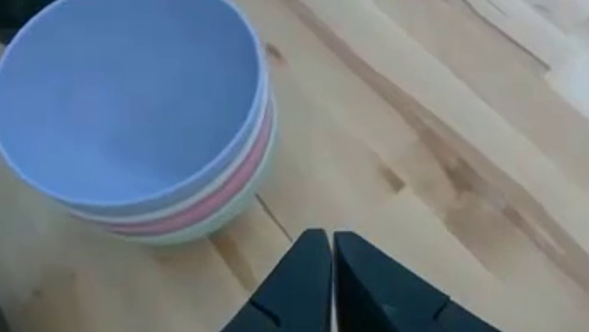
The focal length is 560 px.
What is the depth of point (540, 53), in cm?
42.5
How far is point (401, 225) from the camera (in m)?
0.380
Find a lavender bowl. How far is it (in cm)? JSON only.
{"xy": [125, 84], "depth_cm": 36.9}
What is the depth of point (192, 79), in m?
0.367
